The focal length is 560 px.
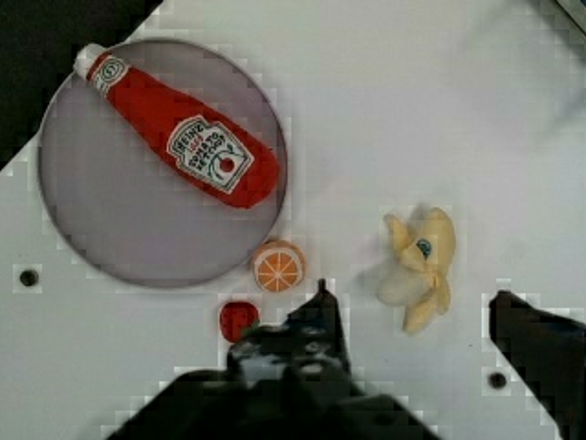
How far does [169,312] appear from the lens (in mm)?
572

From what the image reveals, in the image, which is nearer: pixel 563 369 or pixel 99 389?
pixel 563 369

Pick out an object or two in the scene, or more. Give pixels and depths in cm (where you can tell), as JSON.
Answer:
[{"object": "banana", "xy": [418, 263]}, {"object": "white table", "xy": [460, 110]}, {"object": "orange slice", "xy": [279, 266], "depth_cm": 54.5}]

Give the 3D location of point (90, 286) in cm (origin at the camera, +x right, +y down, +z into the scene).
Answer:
(-20.2, 6.7, 57.3)

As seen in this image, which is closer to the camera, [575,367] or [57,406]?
[575,367]

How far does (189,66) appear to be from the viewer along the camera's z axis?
0.565 metres

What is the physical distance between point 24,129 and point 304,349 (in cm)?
136.6

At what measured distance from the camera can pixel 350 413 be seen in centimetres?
8.7

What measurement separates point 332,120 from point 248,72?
0.319ft

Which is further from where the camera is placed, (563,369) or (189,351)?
(189,351)

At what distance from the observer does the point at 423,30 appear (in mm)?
566

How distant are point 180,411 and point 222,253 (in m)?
0.475

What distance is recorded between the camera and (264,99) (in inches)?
22.11

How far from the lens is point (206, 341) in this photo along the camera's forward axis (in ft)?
1.867

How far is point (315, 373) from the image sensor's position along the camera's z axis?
0.110m

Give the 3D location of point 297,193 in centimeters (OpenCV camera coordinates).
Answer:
(0.5, -2.7, 56.8)

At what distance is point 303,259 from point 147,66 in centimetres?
24.7

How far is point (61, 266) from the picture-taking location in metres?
0.572
